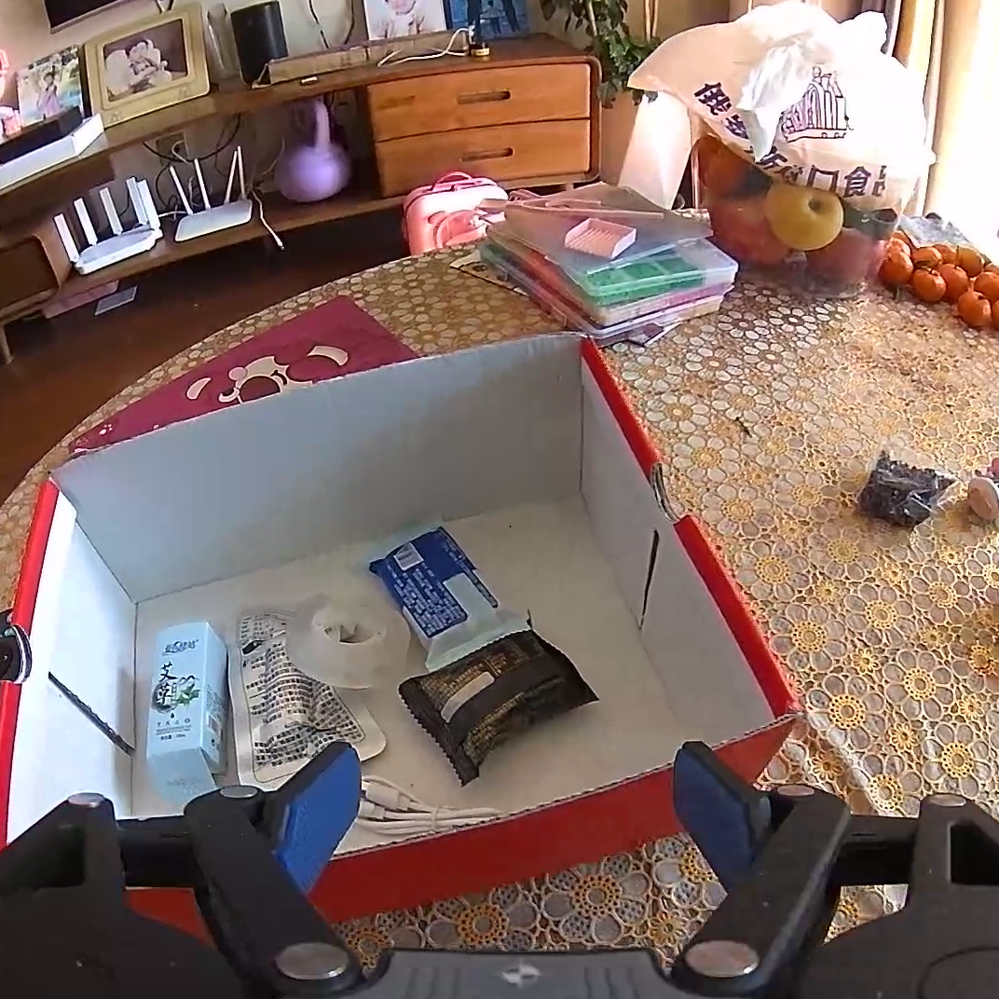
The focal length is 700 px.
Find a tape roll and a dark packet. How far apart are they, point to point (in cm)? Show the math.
Tape roll: at (356, 646), depth ≈ 31.5 cm
Dark packet: at (480, 701), depth ≈ 29.5 cm
Difference in the image plane ≈ 6.2 cm
Depth difference = 31.5 - 29.5 = 2.0 cm
Straight-line distance = √(difference in the image plane² + depth difference²) = √(6.2² + 2.0²) = 6.5 cm
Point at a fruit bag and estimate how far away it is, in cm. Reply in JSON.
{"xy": [816, 125], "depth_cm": 40.0}
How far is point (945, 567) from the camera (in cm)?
36.2
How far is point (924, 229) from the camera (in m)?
0.64
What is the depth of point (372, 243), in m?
1.58
